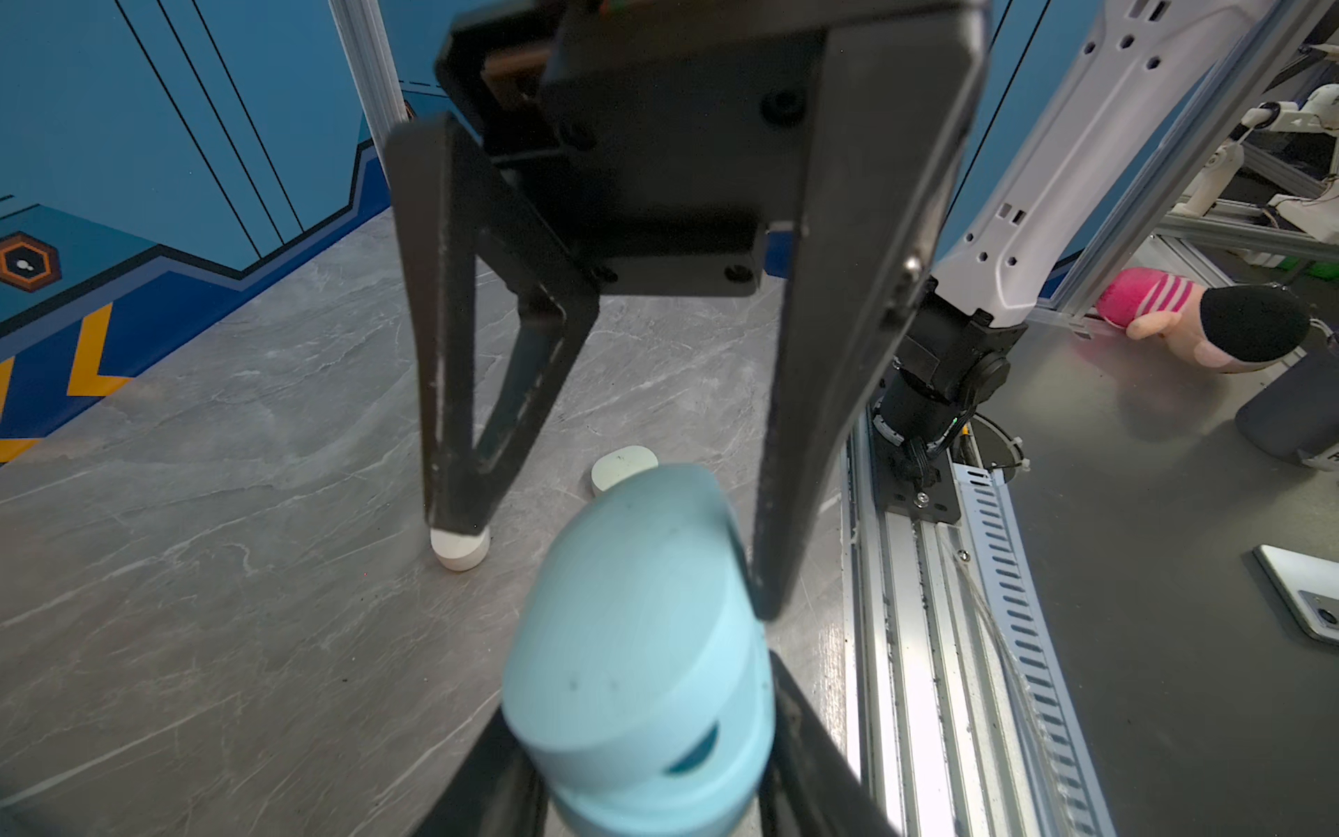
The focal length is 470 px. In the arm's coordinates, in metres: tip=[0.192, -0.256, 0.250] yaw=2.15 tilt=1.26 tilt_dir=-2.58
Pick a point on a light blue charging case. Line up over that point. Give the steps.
Light blue charging case: pixel (685, 719)
Going straight down, the gripper lands at: (648, 680)
Error right in the picture ≈ 0.004 m
Error up in the picture ≈ -0.014 m
Picture right, in the arm's axes = (cos(yaw), sin(yaw)) = (cos(2.15), sin(2.15)) = (-0.547, 0.837)
Picture up, in the arm's axes = (-sin(yaw), cos(yaw)) = (-0.837, -0.547)
Move = error right × picture right + error up × picture up = 0.004 × (-0.547, 0.837) + (-0.014) × (-0.837, -0.547) = (0.010, 0.011) m
Goal = tip + move = (0.192, -0.256) + (0.010, 0.011) = (0.202, -0.245) m
Length of the move = √(0.010² + 0.011²) = 0.015 m
Lined up already (within 0.02 m)? 0.015 < 0.02, so yes
